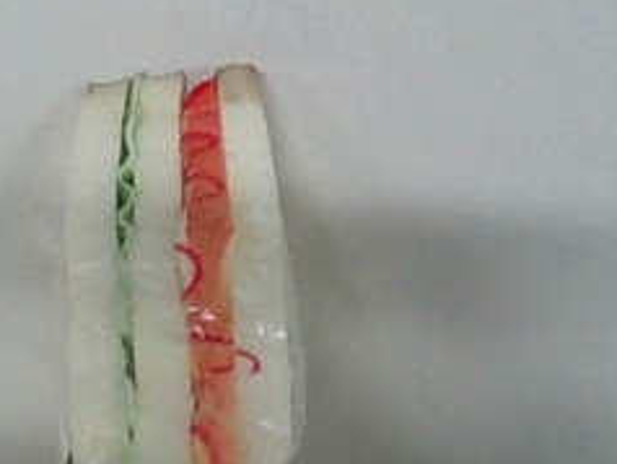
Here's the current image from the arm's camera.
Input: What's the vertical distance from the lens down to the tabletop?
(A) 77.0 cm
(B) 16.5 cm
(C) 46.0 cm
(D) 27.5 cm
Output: D
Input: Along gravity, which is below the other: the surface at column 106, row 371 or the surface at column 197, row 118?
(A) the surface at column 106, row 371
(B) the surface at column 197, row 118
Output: B
